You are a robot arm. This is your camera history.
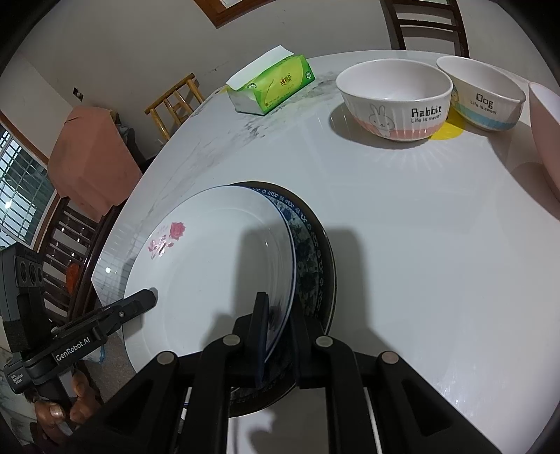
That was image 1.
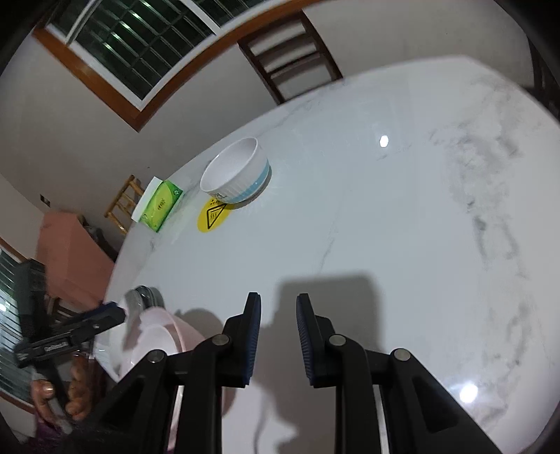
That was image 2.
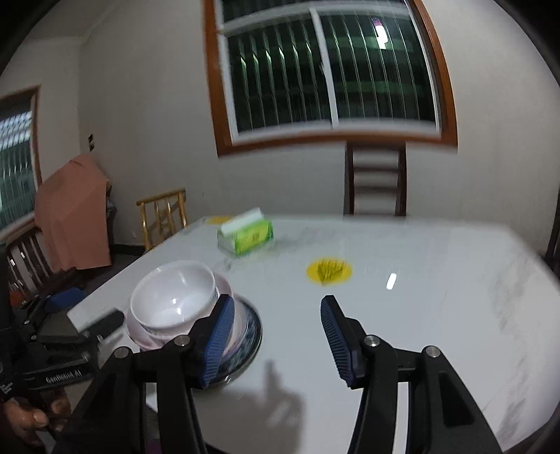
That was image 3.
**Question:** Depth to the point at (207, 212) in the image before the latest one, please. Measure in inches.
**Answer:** It's 15.2 in away.

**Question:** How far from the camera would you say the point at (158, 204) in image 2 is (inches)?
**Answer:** Somewhere near 19.2 in.

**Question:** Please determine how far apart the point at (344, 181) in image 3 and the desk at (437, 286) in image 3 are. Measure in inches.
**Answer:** Around 37.6 in.

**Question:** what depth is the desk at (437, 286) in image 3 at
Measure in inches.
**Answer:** 13.1 in from the camera.

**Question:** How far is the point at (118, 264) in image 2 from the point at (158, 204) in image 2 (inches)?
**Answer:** Roughly 14.2 in.

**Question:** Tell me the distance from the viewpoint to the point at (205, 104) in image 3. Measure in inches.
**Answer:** I'd estimate 47.3 in.

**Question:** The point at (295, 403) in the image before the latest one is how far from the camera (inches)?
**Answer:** That's 5.7 in.

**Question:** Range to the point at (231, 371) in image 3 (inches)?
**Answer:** Its depth is about 9.1 in.

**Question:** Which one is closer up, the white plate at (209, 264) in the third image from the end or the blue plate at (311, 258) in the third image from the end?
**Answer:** The blue plate is the nearer one.

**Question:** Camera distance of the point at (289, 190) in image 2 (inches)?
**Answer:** It's about 11.3 in away.

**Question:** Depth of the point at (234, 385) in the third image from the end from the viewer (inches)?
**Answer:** Looks like 2.5 in.

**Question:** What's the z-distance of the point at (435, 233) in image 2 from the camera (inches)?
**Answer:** It's roughly 6.0 in from the lens.

